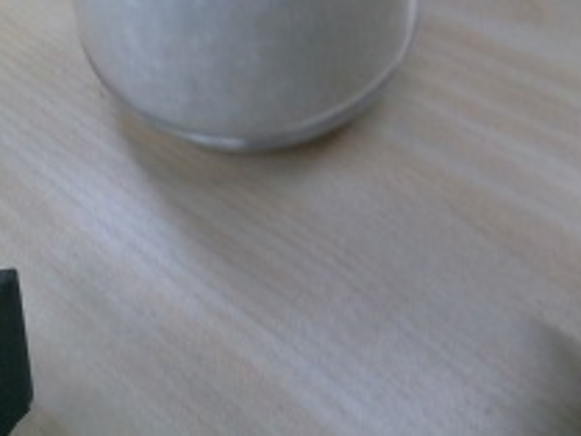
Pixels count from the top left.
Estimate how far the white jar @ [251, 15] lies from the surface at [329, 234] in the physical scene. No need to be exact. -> 2 inches
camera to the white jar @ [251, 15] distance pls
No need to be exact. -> 5 inches
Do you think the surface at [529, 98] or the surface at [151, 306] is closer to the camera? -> The surface at [151, 306]
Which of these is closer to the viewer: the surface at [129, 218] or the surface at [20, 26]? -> The surface at [129, 218]
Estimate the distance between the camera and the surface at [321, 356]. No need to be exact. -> 5 inches
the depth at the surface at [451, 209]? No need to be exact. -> 6 inches
